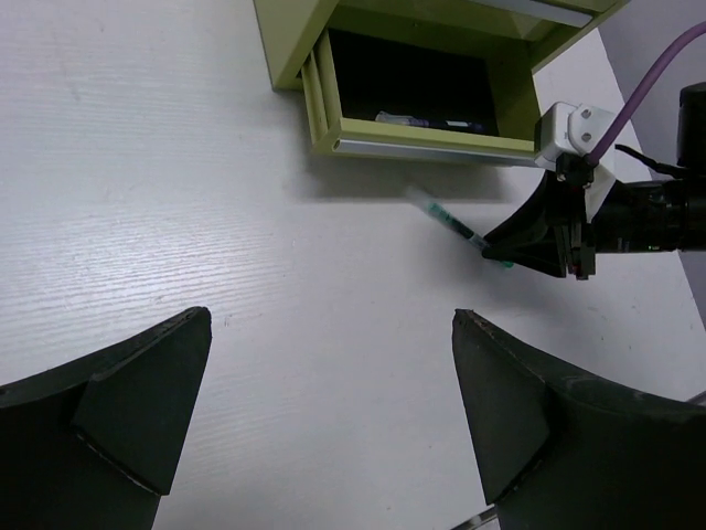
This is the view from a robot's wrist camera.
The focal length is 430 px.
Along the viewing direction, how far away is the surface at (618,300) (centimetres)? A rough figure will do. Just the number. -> 53
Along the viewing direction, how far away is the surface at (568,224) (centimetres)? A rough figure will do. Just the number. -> 33
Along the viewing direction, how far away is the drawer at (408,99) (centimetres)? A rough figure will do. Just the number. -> 43
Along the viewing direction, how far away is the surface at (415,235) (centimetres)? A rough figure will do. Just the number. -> 41
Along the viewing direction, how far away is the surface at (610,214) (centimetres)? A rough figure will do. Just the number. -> 33
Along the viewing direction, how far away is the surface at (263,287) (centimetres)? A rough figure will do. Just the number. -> 33
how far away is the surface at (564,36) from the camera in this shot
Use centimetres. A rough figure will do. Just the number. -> 41
